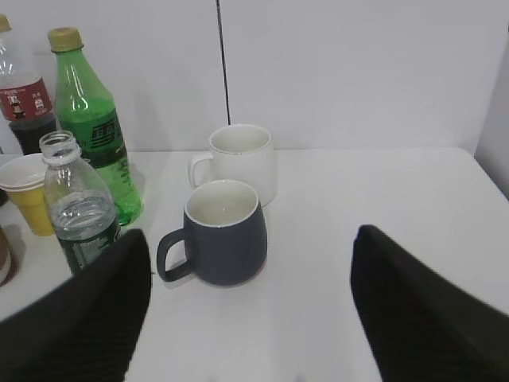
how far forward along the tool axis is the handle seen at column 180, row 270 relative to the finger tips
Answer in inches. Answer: Around 9.0 in to go.
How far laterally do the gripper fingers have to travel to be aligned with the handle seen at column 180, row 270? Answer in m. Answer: Looks like 0.070 m left.
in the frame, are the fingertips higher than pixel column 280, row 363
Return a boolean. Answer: True.
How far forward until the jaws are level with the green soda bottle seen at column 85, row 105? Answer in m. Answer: 0.312 m ahead.
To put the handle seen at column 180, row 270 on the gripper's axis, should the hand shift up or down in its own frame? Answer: Move down.
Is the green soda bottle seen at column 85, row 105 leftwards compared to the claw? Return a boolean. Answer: True
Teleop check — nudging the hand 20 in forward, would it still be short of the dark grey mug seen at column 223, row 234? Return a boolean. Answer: False
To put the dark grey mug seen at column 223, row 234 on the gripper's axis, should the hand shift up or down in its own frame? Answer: Shift down.
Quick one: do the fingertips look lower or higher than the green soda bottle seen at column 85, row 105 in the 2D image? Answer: The fingertips are lower in the 2D image.
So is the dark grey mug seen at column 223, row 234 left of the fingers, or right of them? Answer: Confirmed: left.
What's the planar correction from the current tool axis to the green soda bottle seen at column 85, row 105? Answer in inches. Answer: Go 6.7 in left and 1.2 in down.
